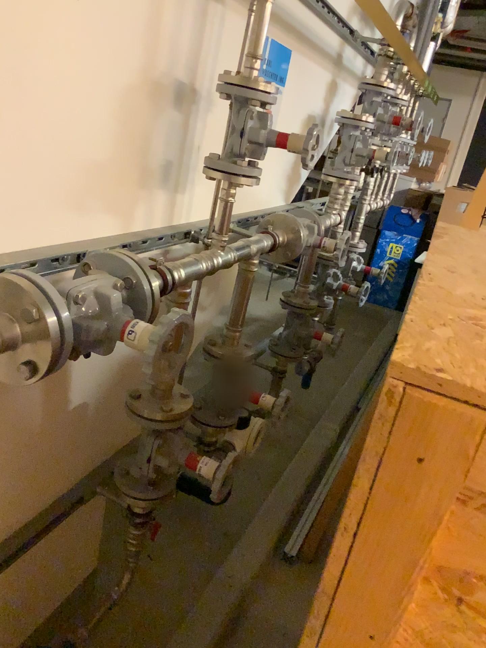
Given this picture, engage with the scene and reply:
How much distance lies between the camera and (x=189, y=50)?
1.29 metres

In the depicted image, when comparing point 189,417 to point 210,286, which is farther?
point 210,286

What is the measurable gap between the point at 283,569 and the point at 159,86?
1.75 m

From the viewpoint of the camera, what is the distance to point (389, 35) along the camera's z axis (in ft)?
5.40

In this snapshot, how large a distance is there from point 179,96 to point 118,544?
4.09ft

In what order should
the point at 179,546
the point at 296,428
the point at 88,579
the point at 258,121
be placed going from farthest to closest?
the point at 296,428 → the point at 179,546 → the point at 88,579 → the point at 258,121

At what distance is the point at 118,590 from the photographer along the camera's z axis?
60.6 inches

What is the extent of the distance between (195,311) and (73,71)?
2.80ft

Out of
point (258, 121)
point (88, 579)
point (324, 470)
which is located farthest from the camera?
point (324, 470)

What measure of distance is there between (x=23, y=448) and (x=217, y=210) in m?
0.81

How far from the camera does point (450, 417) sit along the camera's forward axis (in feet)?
1.33

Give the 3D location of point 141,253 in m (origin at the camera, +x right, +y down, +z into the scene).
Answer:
(-0.22, -0.14, 1.19)

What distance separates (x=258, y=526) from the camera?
212 cm

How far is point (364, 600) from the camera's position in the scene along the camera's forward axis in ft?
1.55

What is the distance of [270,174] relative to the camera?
2119 millimetres

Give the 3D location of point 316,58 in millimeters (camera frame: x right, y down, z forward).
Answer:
(293, -1019, 2127)

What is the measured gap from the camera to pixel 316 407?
312 cm

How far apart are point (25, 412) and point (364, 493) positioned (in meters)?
0.93

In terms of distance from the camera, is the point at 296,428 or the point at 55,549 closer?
the point at 55,549

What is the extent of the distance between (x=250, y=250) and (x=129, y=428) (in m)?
0.64

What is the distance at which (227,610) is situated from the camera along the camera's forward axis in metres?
1.72

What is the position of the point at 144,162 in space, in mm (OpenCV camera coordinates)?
(-230, -364, 1270)

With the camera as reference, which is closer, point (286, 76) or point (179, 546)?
point (286, 76)
